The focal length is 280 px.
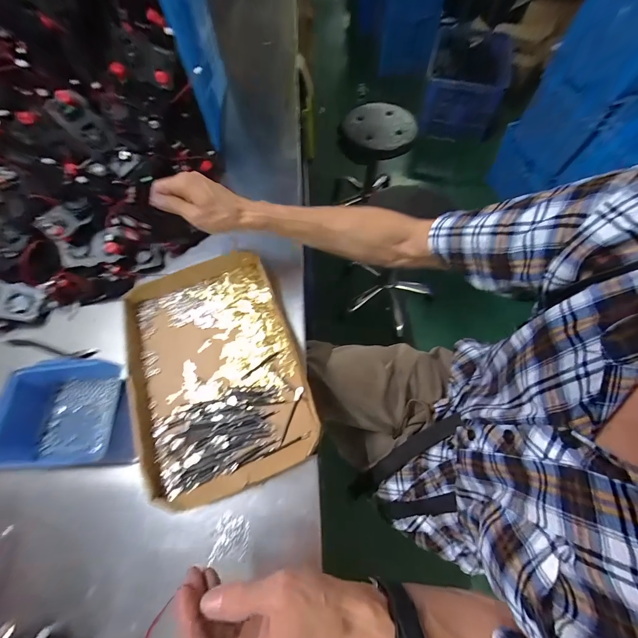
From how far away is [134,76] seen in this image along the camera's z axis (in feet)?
1.561

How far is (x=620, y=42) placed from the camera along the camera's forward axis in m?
0.803

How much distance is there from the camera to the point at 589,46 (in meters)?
0.843

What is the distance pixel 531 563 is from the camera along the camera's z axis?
0.204m

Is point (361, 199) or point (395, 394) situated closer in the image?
point (395, 394)

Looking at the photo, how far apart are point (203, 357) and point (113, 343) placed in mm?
186

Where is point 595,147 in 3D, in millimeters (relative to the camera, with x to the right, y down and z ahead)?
(981, -609, 1002)

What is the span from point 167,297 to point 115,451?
0.236m

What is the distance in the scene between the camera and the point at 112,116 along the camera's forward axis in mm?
480

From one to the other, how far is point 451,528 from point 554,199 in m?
0.455

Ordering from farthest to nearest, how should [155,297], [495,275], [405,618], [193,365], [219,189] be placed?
[155,297], [193,365], [219,189], [495,275], [405,618]

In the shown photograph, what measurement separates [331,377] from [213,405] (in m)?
0.188

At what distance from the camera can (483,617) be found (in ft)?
0.927

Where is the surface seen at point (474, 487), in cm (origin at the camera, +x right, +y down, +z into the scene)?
(18.2, 19.7, 33.1)

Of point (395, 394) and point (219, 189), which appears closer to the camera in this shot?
point (219, 189)

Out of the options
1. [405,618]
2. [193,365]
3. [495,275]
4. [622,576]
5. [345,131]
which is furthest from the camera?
[345,131]

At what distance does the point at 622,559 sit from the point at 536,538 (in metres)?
0.055

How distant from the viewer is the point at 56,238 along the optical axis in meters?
0.444

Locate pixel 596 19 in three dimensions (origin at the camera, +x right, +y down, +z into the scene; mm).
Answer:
(807, -872, 820)

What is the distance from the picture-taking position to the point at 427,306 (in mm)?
1257

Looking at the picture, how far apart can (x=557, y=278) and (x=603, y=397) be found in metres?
0.116

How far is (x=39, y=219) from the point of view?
43.2 cm

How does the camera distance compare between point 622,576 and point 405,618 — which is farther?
point 405,618
